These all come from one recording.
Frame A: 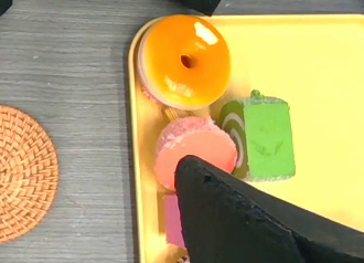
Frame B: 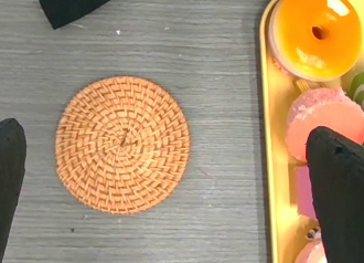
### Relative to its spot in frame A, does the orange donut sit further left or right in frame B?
right

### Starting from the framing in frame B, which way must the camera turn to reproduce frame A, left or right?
right

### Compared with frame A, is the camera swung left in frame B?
yes

